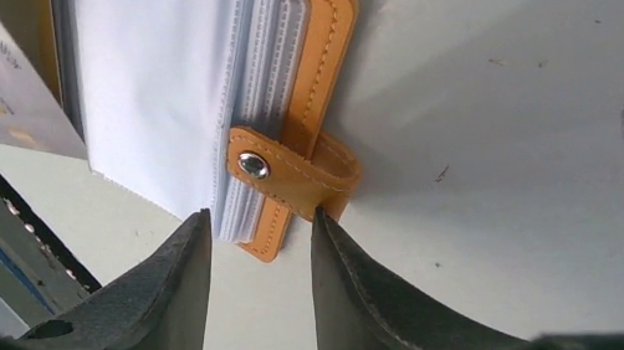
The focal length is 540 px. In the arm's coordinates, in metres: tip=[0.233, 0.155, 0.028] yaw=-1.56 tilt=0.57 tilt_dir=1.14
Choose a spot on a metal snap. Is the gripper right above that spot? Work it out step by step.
Metal snap: pixel (251, 161)
Going straight down, the gripper lands at: (272, 206)
Error right in the picture ≈ -0.006 m
Error up in the picture ≈ 0.016 m
Picture right, in the arm's axes = (cos(yaw), sin(yaw)) = (cos(-1.56), sin(-1.56)) = (0.011, -1.000)
Picture up, in the arm's axes = (-sin(yaw), cos(yaw)) = (1.000, 0.011)
Move = error right * picture right + error up * picture up = -0.006 * (0.011, -1.000) + 0.016 * (1.000, 0.011) = (0.016, 0.006) m
Goal = tip + move = (0.233, 0.155) + (0.016, 0.006) = (0.249, 0.161) m
Distance to move = sqrt(0.016^2 + 0.006^2) = 0.017 m
Lined up (within 0.02 m)? 0.017 < 0.02, so yes
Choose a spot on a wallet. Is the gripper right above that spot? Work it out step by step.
Wallet: pixel (182, 31)
Going straight down, the gripper lands at: (272, 206)
Error right in the picture ≈ -0.024 m
Error up in the picture ≈ 0.050 m
Picture right, in the arm's axes = (cos(yaw), sin(yaw)) = (cos(-1.56), sin(-1.56)) = (0.011, -1.000)
Picture up, in the arm's axes = (-sin(yaw), cos(yaw)) = (1.000, 0.011)
Move = error right * picture right + error up * picture up = -0.024 * (0.011, -1.000) + 0.050 * (1.000, 0.011) = (0.050, 0.025) m
Goal = tip + move = (0.233, 0.155) + (0.050, 0.025) = (0.283, 0.180) m
Distance to move = sqrt(0.050^2 + 0.025^2) = 0.056 m
Lined up (within 0.02 m)? 0.056 >= 0.02, so no
